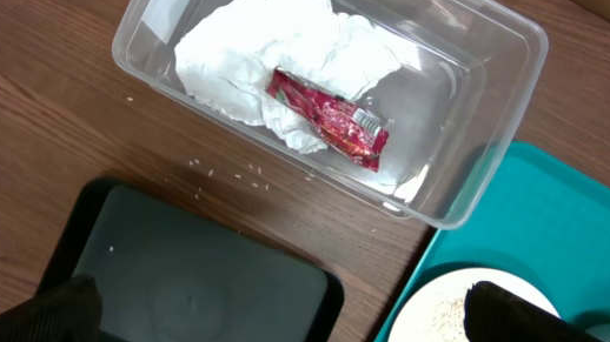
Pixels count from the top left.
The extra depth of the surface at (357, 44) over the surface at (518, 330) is 30.6 centimetres.
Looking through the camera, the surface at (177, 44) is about 37.9 centimetres away.
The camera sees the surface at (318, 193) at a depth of 40.7 centimetres.
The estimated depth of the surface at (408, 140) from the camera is 41.3 centimetres.
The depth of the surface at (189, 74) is 37.4 centimetres.
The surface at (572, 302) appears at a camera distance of 42.4 centimetres.
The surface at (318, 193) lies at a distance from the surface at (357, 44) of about 15.8 centimetres.
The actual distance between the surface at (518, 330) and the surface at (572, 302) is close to 43.8 centimetres.
